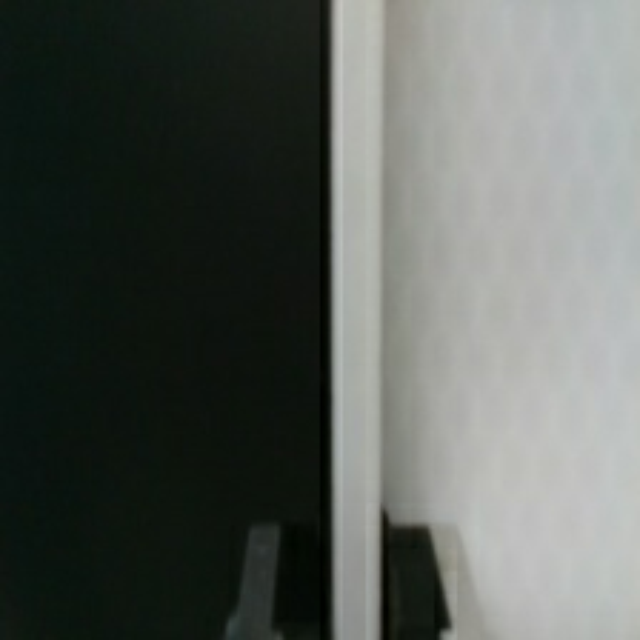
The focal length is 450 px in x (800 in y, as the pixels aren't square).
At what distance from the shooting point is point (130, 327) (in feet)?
0.420

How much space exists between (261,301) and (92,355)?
0.178 ft

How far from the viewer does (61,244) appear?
0.435 ft

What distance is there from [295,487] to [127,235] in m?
0.061

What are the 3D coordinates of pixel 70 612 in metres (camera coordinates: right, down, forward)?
(-0.080, 0.053, 0.142)

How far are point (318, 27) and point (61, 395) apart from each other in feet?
0.321

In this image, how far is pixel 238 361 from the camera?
12.0cm

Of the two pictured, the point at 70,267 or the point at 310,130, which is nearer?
the point at 310,130

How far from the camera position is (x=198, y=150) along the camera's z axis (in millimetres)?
119

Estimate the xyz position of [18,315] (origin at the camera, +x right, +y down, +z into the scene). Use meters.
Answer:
(-0.094, 0.000, 0.139)

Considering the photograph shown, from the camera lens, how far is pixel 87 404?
13.4 centimetres

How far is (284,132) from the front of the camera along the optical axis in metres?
0.112

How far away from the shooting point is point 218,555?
0.412ft

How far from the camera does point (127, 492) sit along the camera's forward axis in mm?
132

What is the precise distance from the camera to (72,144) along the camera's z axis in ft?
0.424

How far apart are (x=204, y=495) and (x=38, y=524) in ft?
0.196

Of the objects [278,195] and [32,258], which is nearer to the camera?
[278,195]

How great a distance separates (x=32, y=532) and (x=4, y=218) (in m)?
0.056

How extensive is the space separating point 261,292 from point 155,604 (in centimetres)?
6.3

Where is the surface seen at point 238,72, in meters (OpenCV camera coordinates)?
(-0.022, -0.034, 0.114)
